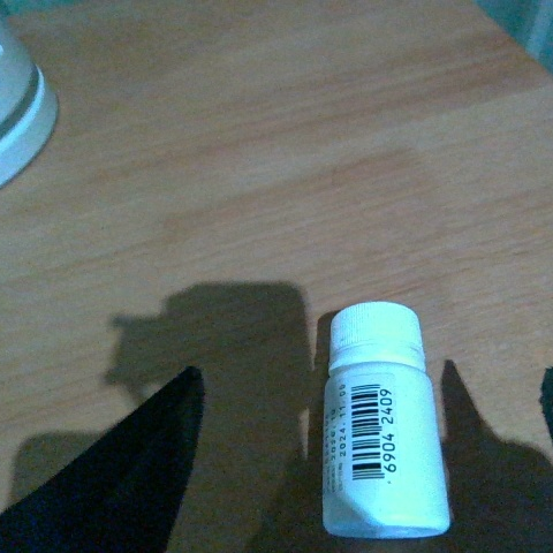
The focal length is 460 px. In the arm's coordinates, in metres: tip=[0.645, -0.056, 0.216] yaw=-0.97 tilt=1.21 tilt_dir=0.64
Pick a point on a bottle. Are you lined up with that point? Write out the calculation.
Bottle: at (380, 421)
Spot straight below the gripper: (369, 412)
Gap right in the image ≈ 0.002 m
Gap up in the image ≈ -0.003 m
Image right, in the arm's axes = (cos(yaw), sin(yaw)) = (cos(-0.97), sin(-0.97)) = (0.565, -0.825)
Image up, in the arm's axes = (-sin(yaw), cos(yaw)) = (0.825, 0.565)
Move = gap right × image right + gap up × image up = 0.002 × (0.565, -0.825) + (-0.003) × (0.825, 0.565) = (-0.001, -0.003) m
New position = tip + move = (0.645, -0.056) + (-0.001, -0.003) = (0.644, -0.059) m
Distance to move = √((-0.001)² + (-0.003)²) = 0.003 m
Lined up (within 0.02 m)? 0.003 < 0.02, so yes
